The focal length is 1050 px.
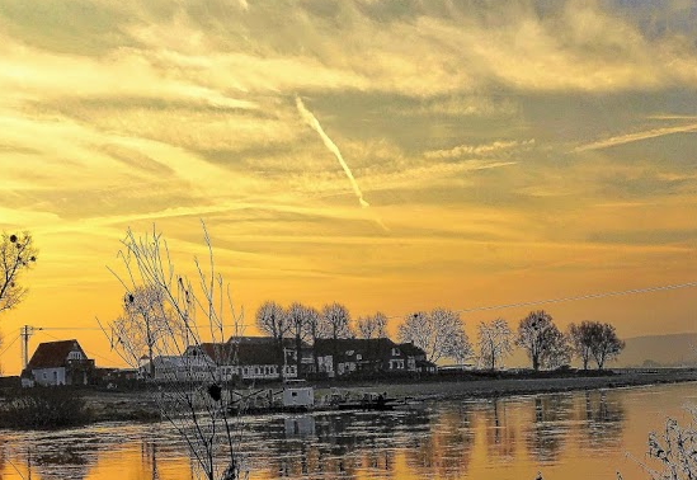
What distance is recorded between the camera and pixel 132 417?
53.9m

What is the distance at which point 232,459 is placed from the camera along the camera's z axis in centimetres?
678

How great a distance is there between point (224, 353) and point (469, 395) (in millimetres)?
72852

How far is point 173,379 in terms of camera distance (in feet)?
24.2

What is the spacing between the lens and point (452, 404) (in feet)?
213

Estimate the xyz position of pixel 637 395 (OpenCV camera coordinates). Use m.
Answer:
(18.51, 10.04, 69.60)

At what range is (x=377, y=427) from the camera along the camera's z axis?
43.0 metres

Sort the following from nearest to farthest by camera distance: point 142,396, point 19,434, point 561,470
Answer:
1. point 561,470
2. point 19,434
3. point 142,396

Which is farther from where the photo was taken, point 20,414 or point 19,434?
point 20,414

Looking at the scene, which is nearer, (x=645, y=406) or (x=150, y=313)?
(x=150, y=313)

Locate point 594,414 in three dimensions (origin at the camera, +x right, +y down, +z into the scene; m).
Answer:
(10.78, 7.71, 47.49)

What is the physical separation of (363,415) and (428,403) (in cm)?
1356

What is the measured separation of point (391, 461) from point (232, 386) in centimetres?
1884

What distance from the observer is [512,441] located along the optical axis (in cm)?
3280

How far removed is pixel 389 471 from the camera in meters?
24.1

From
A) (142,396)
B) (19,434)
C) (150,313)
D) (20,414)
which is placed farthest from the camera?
(142,396)

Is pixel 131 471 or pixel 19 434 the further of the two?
pixel 19 434

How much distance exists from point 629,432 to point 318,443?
394 inches

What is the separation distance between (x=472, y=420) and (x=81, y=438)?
655 inches

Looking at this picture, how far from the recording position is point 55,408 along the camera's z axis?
5181cm

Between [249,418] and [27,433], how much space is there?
12773 millimetres

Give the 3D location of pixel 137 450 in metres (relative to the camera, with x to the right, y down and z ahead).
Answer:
(-6.81, 6.81, 33.53)

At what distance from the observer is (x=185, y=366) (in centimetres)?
772
